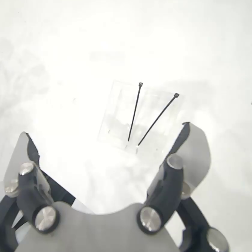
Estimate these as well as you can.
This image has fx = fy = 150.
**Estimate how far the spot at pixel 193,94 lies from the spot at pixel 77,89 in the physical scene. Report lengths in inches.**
7.4 inches

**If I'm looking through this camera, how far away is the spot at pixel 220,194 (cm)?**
22.4 centimeters

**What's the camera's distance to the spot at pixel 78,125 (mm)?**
251 millimeters

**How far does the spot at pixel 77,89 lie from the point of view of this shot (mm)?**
244 millimeters

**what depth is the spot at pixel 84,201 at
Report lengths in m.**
0.268 meters

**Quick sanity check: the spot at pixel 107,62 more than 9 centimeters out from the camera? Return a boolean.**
true

